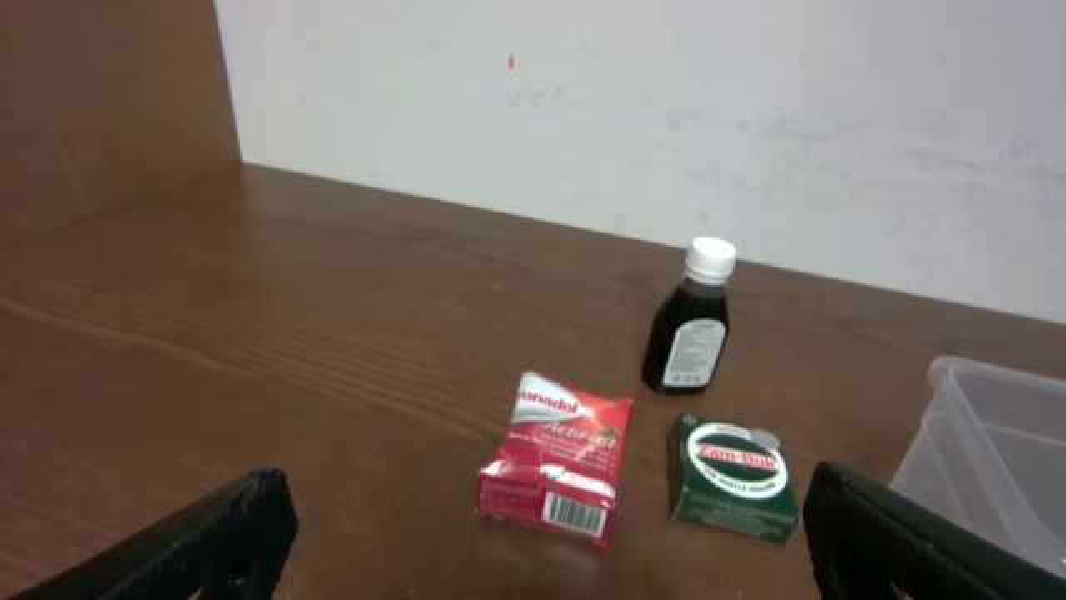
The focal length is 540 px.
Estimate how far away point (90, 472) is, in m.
0.284
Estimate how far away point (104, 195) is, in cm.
54.5
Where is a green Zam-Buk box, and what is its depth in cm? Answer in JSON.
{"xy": [730, 485], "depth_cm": 28.6}
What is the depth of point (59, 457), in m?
0.291
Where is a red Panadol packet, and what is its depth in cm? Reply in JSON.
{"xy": [550, 474], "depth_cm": 26.7}
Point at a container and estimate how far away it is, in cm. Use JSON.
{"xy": [983, 469], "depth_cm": 21.6}
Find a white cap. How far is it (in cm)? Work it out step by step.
Pixel: (712, 252)
Opposite edges: (687, 253), (731, 268)
Span in the image = sqrt((731 - 687)^2 + (268 - 253)^2) = 46 px
Real span: about 2.8 cm
Depth = focal length * real span / span in the image = 540 * 2.8 / 46 = 32.9 cm
